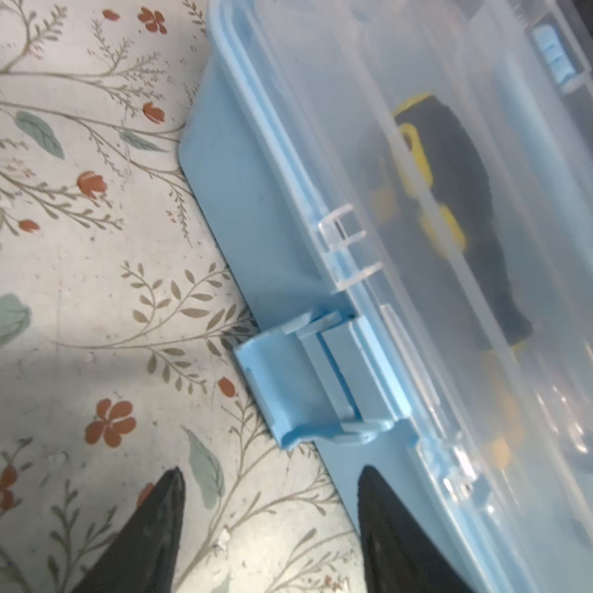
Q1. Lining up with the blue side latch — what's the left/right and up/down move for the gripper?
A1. right by 1.8 cm; up by 1.3 cm

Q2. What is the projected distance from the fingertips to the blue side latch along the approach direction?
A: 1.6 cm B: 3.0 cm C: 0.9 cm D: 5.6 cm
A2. B: 3.0 cm

